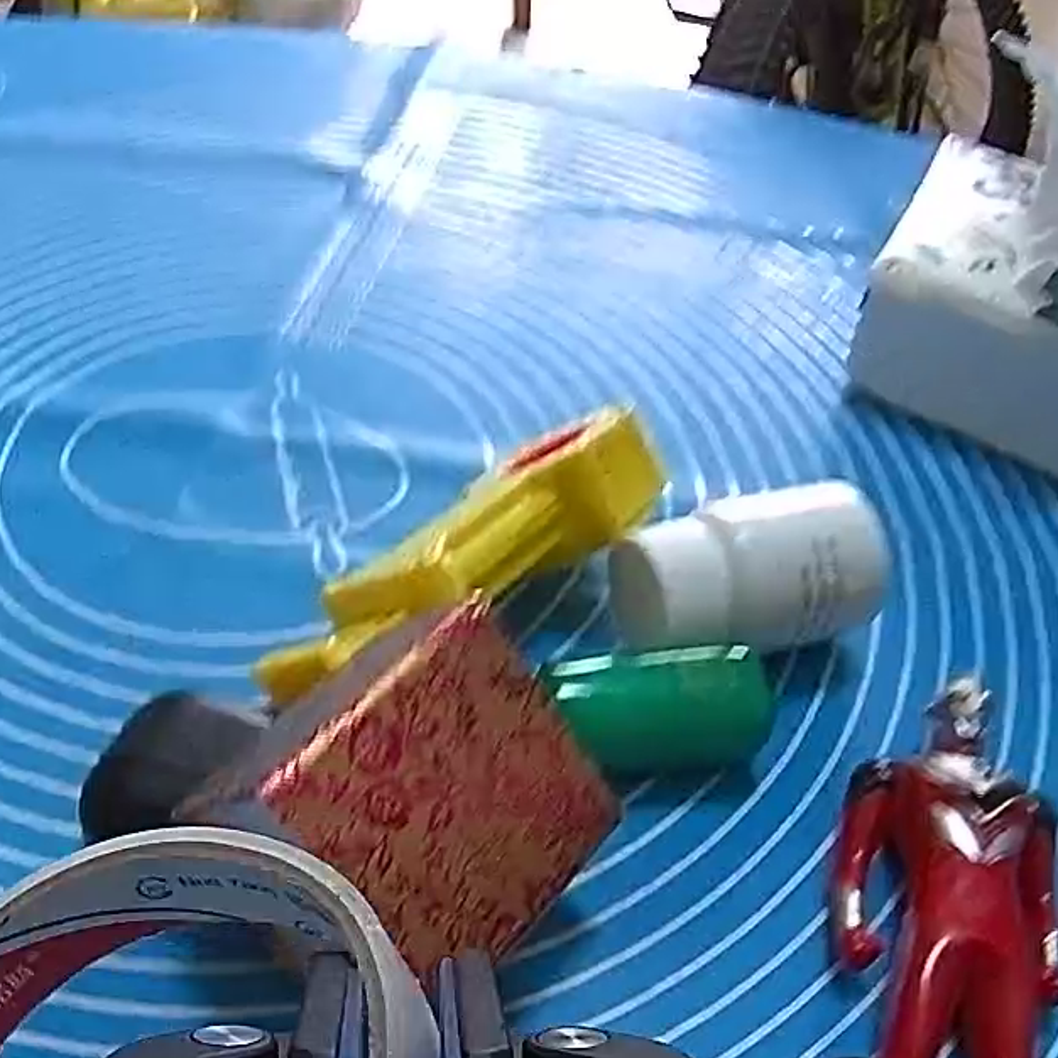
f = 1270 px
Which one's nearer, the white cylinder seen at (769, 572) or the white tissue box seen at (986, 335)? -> I'd say the white cylinder.
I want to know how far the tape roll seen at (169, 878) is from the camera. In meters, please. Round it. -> About 0.15 meters from the camera.
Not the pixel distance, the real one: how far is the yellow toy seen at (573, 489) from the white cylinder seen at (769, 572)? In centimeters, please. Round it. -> Estimated: 5 centimeters.
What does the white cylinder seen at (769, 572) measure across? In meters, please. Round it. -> 0.04 meters or so.
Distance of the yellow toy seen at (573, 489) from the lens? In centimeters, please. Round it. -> The camera is 29 centimeters from the yellow toy seen at (573, 489).
